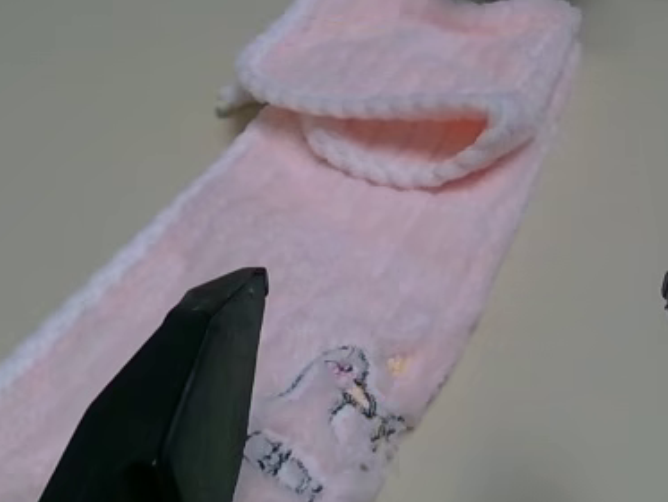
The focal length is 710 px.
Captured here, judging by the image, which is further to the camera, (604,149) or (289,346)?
(604,149)

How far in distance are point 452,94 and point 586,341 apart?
103 mm

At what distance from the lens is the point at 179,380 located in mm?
87

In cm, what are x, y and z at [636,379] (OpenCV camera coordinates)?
(9.4, 4.0, 21.3)

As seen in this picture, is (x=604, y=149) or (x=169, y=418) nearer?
(x=169, y=418)

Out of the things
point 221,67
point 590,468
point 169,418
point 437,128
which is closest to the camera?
point 169,418

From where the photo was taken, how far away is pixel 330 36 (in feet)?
1.065

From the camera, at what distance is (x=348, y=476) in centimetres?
18.3

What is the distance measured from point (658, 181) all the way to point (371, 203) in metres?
0.121

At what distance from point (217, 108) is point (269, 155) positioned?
0.196 feet

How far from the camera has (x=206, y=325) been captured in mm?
97

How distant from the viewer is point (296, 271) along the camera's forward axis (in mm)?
236

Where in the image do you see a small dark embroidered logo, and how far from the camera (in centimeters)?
(326,415), 19.3 centimeters

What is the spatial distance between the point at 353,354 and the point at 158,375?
0.409 ft

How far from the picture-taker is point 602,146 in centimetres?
29.8

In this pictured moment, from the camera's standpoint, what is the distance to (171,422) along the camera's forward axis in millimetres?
81

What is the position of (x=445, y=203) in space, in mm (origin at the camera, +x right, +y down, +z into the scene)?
(42, -17, 261)

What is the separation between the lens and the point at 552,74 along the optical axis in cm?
29.3
